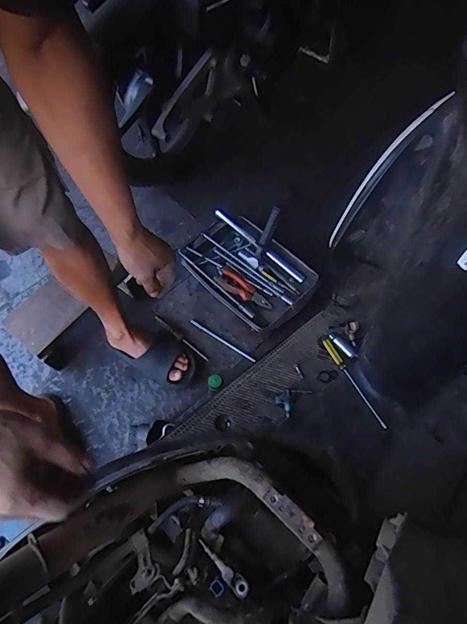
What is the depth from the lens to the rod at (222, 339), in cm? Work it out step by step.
Opposite edges: (190, 320), (256, 362)
Real size across the line of sight ≈ 21.0 cm
Size in the image = √((256 − 190)² + (362 − 320)²) = 78 px
Focal length ≈ 390 px
Depth = focal length × real size / size in the image = 390 × 21.0 / 78 = 105.0 cm
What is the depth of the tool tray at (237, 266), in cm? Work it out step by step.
Opposite edges: (201, 233), (298, 313)
Real size across the line of sight ≈ 35.9 cm
Size in the image = √((298 − 201)² + (313 − 233)²) = 126 px
Depth = focal length × real size / size in the image = 390 × 35.9 / 126 = 111.1 cm
